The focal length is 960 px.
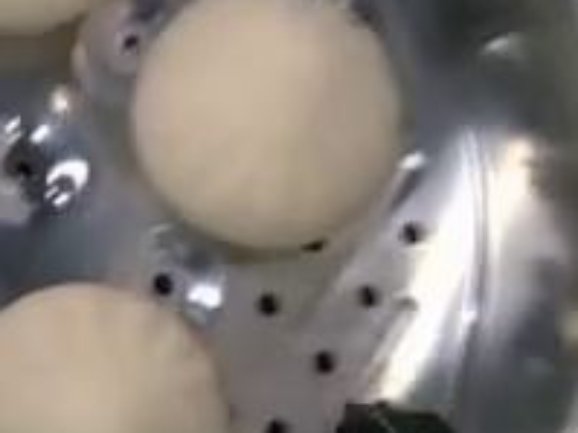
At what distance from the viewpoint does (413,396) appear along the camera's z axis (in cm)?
27.6

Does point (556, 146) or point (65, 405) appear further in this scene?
point (556, 146)

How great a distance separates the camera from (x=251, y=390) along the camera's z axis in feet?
0.89

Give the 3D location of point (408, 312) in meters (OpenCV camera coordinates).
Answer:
(0.032, 0.027, 0.285)

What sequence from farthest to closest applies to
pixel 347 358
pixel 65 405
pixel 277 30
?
pixel 347 358
pixel 277 30
pixel 65 405

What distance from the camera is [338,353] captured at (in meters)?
0.28

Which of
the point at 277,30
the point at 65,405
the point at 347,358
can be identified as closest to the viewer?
the point at 65,405

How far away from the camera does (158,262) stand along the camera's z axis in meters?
0.27

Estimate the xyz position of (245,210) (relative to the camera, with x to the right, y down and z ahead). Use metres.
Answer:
(-0.012, -0.002, 0.256)

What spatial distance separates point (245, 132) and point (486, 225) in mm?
72

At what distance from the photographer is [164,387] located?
8.97 inches

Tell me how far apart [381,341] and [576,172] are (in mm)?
73

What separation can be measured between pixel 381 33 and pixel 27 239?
0.394 feet

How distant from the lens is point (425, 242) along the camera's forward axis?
288mm

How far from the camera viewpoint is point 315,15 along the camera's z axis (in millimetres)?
254

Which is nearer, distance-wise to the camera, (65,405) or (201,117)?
(65,405)

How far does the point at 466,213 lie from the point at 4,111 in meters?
0.13

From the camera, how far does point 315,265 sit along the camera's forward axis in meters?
0.28

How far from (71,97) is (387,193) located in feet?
0.32

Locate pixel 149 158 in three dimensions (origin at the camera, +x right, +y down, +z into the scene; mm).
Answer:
(-39, -16, 265)

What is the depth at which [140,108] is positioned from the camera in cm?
26.2
